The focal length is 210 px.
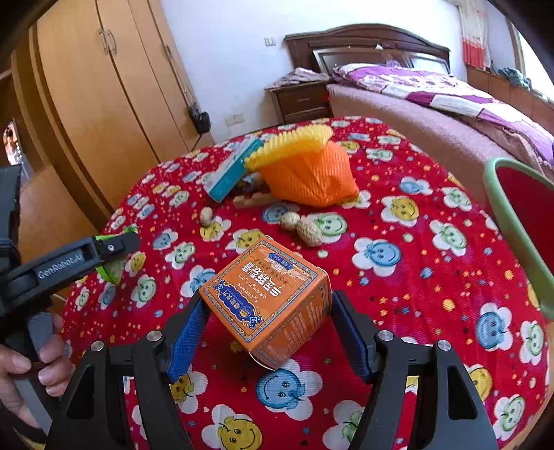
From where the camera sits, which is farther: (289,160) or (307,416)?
(289,160)

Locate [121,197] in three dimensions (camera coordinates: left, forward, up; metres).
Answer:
(0.443, 0.508, 0.116)

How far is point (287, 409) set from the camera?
93 millimetres

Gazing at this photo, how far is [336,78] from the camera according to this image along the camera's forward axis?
1321mm

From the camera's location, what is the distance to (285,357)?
0.104 meters

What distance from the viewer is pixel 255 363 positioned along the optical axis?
11.8cm

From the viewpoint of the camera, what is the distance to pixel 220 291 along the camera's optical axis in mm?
100

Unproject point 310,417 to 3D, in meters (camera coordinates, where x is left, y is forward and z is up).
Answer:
(-0.021, 0.086, -0.101)

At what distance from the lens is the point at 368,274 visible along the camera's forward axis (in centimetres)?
14.0

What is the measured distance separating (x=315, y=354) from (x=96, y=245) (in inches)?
6.15

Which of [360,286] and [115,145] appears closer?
[360,286]

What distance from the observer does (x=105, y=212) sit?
1.478 ft

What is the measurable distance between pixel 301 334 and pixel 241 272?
0.148 ft

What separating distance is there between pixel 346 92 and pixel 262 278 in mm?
1517

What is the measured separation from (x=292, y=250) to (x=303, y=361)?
0.293 feet

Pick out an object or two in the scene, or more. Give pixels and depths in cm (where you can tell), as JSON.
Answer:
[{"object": "green-rimmed bin", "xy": [499, 211]}, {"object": "orange box", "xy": [263, 291], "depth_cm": 9.5}]

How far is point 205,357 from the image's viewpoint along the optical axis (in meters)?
0.127

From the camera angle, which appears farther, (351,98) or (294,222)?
(351,98)
